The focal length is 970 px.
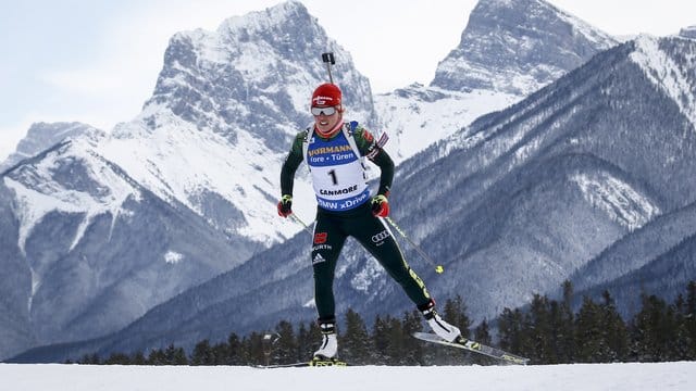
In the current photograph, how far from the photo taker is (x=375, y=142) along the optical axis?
14.4m

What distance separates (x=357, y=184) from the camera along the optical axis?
14.3 metres

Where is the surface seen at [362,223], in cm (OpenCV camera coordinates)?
(22, 41, 1437)

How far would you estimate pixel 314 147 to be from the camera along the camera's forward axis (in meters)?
14.3

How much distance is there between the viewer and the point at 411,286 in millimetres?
14539

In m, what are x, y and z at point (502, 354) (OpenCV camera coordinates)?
(2.43, 2.50, 15.23)

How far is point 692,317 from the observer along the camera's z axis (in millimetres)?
72688

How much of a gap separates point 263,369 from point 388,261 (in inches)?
110

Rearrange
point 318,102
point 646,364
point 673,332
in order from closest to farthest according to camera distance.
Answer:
point 646,364 → point 318,102 → point 673,332

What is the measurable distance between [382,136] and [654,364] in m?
5.51

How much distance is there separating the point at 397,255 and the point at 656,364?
4.66 metres

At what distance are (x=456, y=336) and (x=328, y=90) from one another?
4255 mm

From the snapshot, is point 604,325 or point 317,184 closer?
point 317,184

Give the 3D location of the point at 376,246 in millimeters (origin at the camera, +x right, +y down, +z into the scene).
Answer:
(423, 743, 14281)

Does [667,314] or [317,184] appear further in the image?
[667,314]

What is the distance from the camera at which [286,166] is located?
598 inches

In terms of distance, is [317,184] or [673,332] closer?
[317,184]

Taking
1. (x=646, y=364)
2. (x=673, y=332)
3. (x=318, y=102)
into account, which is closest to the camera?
(x=646, y=364)

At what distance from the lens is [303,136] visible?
1458cm

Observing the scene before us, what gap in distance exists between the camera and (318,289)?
47.3 feet

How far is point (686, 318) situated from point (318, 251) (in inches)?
2540

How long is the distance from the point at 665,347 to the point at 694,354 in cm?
527

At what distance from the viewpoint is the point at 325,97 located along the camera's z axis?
14172 mm
